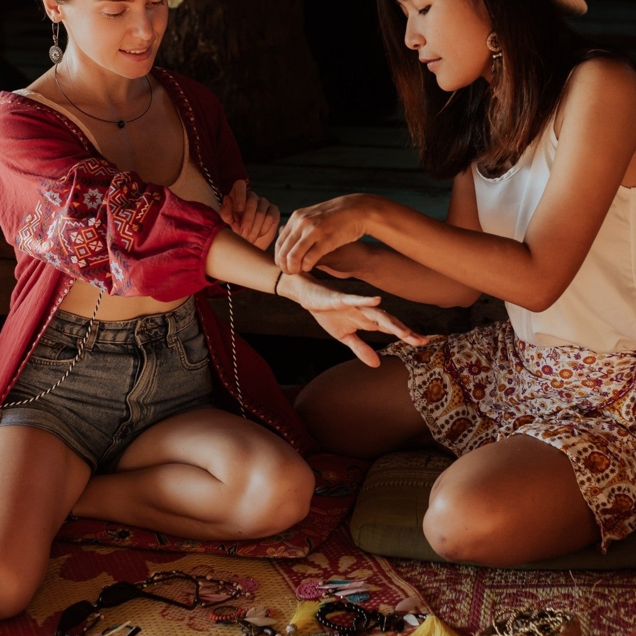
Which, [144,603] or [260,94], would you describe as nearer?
[144,603]

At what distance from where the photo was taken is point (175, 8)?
446 centimetres

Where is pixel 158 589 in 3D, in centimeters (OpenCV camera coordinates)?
(-32, 54, 252)

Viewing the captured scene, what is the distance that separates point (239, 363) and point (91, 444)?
0.40 meters

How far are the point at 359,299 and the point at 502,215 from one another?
619mm

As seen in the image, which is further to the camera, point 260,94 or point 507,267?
point 260,94

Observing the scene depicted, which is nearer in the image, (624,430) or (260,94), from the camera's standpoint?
(624,430)

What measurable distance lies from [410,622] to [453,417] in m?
0.63

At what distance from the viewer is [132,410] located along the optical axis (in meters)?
2.70

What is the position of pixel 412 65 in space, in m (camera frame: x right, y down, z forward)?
(0.20, -0.55, 2.71)

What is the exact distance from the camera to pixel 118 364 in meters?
2.64

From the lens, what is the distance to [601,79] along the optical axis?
96.5 inches

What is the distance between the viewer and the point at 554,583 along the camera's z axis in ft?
8.25

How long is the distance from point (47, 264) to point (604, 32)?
15.7 feet

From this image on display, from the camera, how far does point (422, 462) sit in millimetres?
2915

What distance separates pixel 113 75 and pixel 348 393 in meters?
0.92

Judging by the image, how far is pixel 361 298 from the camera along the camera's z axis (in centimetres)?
223

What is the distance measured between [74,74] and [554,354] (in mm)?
1174

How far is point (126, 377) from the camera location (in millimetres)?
2654

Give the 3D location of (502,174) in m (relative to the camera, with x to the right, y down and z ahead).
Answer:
(0.39, -0.30, 2.68)

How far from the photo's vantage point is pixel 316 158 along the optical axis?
4.80 m
